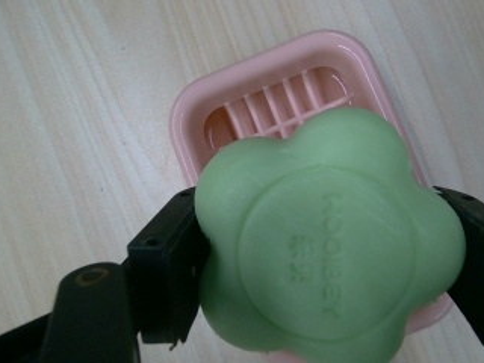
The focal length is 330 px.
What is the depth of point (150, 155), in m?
0.163
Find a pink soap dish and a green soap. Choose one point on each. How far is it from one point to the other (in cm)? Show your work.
Pink soap dish: at (256, 99), depth ~ 14.0 cm
Green soap: at (336, 238), depth ~ 6.5 cm
Gap in the image plane ~ 5.2 cm
Depth gap = 14.0 - 6.5 = 7.5 cm
Distance = sqrt(gap in the image plane**2 + depth gap**2) = sqrt(5.2**2 + 7.5**2) = 9.1 cm
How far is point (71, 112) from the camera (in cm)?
16.6
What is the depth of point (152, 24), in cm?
16.4
